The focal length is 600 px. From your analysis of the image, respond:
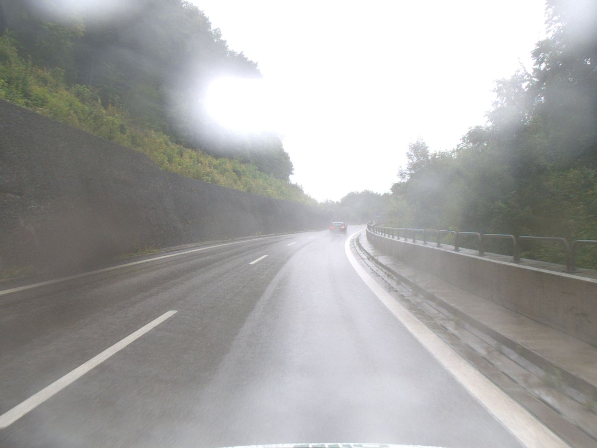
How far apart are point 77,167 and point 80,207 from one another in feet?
6.43

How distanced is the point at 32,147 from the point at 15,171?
205 cm

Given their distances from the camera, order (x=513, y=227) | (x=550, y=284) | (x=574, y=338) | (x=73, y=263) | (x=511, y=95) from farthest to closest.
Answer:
(x=511, y=95), (x=513, y=227), (x=73, y=263), (x=550, y=284), (x=574, y=338)

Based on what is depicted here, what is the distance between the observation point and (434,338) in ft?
26.6

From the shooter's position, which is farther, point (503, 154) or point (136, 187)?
point (136, 187)

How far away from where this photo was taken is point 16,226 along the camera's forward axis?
17.0 metres

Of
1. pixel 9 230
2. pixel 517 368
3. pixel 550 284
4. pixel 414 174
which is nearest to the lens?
pixel 517 368

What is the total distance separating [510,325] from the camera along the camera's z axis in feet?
26.5

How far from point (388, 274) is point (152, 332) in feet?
34.4

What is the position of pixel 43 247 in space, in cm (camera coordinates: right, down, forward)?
(-761, 67, 1813)

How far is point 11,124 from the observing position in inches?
750

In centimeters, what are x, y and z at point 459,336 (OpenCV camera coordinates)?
(226, 150, 841)

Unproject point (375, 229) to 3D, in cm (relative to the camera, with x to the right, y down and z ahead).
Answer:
(458, 33, 3567)

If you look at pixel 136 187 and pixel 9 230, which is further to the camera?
pixel 136 187

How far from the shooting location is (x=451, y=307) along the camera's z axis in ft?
34.5

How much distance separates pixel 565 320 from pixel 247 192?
205 feet

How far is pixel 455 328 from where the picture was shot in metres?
9.07

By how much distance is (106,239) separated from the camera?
2352 centimetres

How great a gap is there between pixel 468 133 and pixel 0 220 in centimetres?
1816

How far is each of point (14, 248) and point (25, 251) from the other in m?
0.38

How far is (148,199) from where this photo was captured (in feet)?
102

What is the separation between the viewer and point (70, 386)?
18.4 feet
